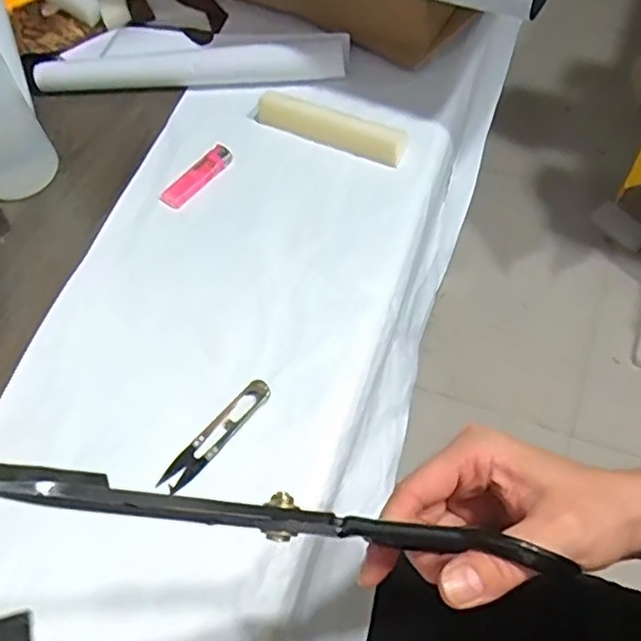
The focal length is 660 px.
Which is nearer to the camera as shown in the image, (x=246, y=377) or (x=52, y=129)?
(x=246, y=377)

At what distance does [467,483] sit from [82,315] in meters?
0.357

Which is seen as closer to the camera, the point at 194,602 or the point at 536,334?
the point at 194,602

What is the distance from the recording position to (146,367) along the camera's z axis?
514 millimetres

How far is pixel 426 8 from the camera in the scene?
1.990 feet

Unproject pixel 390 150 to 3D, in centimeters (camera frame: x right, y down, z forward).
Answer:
(6.3, -15.4, 59.6)

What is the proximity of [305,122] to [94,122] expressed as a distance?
0.221 meters

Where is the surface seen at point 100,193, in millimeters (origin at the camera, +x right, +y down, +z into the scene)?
(-211, -121, 631)

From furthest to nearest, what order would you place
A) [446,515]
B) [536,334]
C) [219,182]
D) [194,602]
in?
[536,334] → [219,182] → [194,602] → [446,515]

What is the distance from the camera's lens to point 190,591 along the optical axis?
42.9 cm

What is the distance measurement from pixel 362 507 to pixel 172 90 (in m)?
0.472

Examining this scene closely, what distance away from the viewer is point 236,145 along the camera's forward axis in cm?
63.7

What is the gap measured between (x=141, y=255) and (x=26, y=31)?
1.202 feet

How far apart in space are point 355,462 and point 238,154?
0.319 meters

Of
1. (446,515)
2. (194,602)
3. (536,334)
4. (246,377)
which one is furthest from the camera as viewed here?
(536,334)

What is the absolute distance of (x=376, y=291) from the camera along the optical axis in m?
0.542

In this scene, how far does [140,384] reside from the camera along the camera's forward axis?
0.506m

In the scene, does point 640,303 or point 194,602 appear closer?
point 194,602

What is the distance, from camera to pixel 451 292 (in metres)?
1.380

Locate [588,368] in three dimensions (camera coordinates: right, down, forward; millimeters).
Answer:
(536, 96, 1314)

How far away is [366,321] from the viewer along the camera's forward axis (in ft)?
1.755

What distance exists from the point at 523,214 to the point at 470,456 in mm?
1213

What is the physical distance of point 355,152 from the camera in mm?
615
